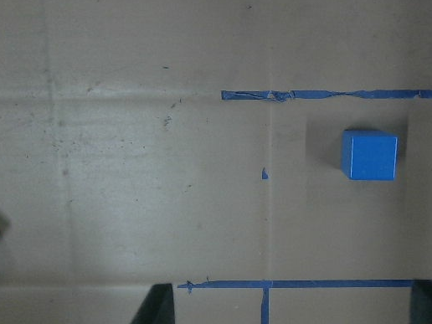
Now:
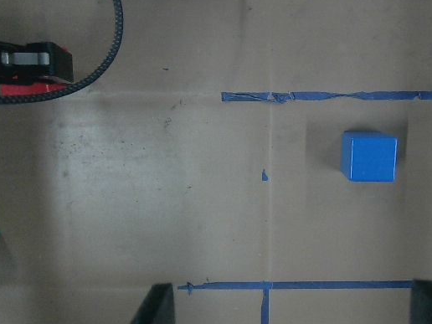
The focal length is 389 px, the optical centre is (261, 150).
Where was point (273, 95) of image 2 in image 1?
[273, 93]
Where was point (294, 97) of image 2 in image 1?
[294, 96]
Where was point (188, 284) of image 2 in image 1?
[188, 283]
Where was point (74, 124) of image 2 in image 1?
[73, 122]
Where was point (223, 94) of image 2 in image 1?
[222, 92]
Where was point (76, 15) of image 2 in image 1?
[76, 13]
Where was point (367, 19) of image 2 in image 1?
[368, 17]
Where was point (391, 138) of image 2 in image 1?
[391, 137]
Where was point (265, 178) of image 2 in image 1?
[265, 177]
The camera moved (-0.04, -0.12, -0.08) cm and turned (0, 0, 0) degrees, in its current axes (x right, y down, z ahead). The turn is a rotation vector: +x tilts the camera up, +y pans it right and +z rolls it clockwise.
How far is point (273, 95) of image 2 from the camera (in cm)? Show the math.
Same point in image 1: (273, 93)
Lens distortion: small
With the camera's turn undone = (273, 93) rotated by (0, 0, 0) degrees = (273, 93)
Disparity in y = 93 − 95 = -2 px, too small to triangulate
Depth ≈ 45.6 cm
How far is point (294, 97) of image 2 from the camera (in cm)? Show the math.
Same point in image 1: (294, 96)
Lens distortion: small
With the camera's turn undone = (294, 96) rotated by (0, 0, 0) degrees = (294, 96)
Disparity in y = 96 − 97 = -1 px, too small to triangulate
Depth ≈ 45.7 cm
